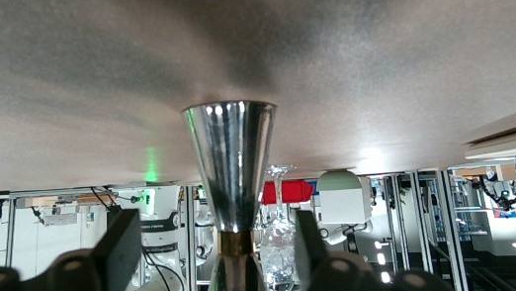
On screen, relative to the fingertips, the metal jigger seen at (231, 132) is higher.
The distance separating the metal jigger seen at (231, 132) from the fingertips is 0.052 m.
